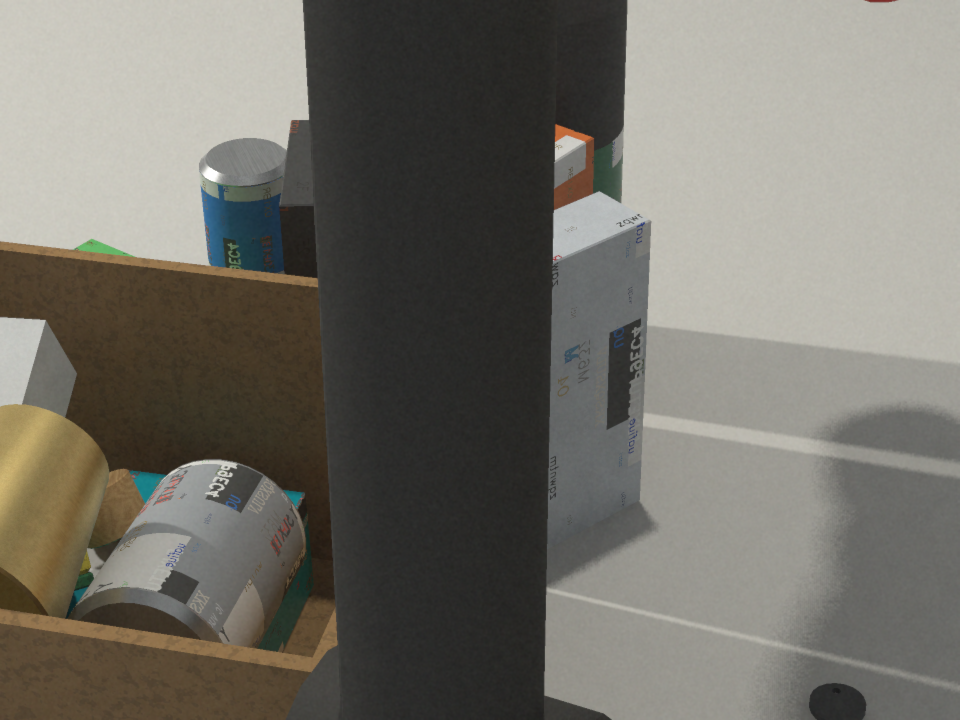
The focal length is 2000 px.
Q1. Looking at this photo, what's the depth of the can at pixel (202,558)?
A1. 824 millimeters.

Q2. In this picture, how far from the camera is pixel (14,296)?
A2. 988 millimeters.

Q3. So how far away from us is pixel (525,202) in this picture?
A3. 518 millimeters.

